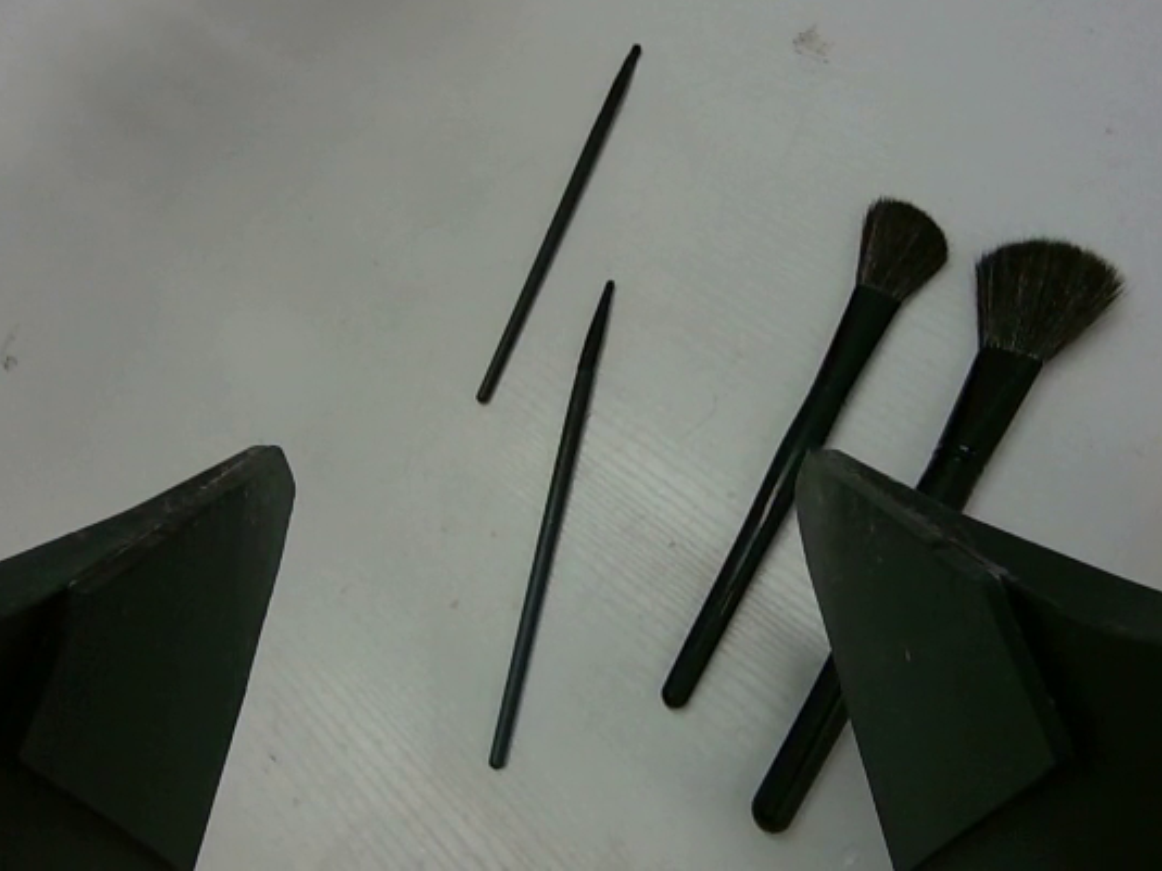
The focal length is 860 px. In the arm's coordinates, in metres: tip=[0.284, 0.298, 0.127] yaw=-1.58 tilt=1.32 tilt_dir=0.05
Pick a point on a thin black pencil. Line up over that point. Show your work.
Thin black pencil: pixel (550, 524)
Where the gripper would land: (639, 595)
Offset right in the image ≈ -0.027 m
Offset up in the image ≈ 0.023 m
Image right, in the arm's axes = (cos(yaw), sin(yaw)) = (cos(-1.58), sin(-1.58)) = (-0.009, -1.000)
Image up, in the arm's axes = (-sin(yaw), cos(yaw)) = (1.000, -0.009)
Move = offset right * image right + offset up * image up = -0.027 * (-0.009, -1.000) + 0.023 * (1.000, -0.009) = (0.023, 0.027) m
Target = tip + move = (0.284, 0.298) + (0.023, 0.027) = (0.307, 0.325) m
Length of the move = sqrt(0.023^2 + 0.027^2) = 0.035 m
Lined up before moving (within 0.02 m)? 0.035 >= 0.02, so no
